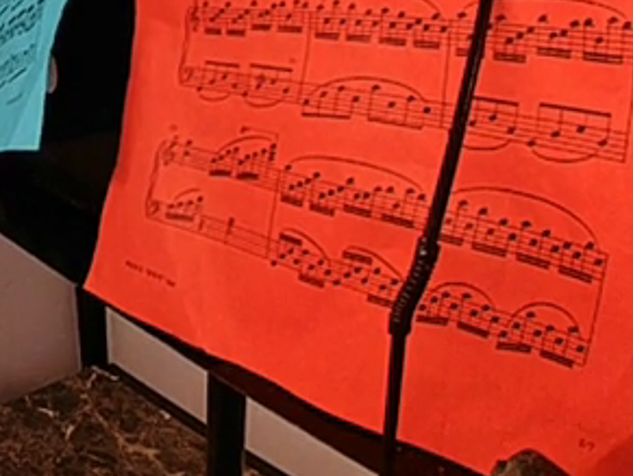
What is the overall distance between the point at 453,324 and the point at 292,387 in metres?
0.055

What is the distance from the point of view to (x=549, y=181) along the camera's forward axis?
0.162 meters

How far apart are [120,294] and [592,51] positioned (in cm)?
17.5

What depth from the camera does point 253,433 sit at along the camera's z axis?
0.856 m

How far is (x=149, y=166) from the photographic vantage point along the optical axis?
0.249 meters

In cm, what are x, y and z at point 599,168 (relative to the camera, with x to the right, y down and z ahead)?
(6.1, -1.3, 15.4)

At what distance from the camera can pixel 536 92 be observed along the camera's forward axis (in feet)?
0.529

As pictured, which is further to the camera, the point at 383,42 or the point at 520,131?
the point at 383,42

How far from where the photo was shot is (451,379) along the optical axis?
0.603 feet

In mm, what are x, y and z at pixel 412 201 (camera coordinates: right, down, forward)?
(24, -9, 187)

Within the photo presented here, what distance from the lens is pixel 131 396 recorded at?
0.936 meters

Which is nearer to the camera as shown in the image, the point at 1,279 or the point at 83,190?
the point at 83,190

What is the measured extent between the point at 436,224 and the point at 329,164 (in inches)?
1.44

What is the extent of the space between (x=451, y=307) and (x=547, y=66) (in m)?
0.062

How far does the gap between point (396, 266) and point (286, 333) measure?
4.2cm

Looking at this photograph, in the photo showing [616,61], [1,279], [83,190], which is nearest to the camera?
[616,61]

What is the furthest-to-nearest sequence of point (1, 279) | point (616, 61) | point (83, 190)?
point (1, 279)
point (83, 190)
point (616, 61)

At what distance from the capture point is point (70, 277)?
0.901 feet

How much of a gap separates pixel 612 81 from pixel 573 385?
67mm

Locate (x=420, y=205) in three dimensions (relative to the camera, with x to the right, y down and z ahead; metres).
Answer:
(0.026, -0.008, 0.185)

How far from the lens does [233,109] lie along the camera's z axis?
0.745 feet

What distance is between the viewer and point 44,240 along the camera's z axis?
290 mm

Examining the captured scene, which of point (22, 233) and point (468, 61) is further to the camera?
point (22, 233)
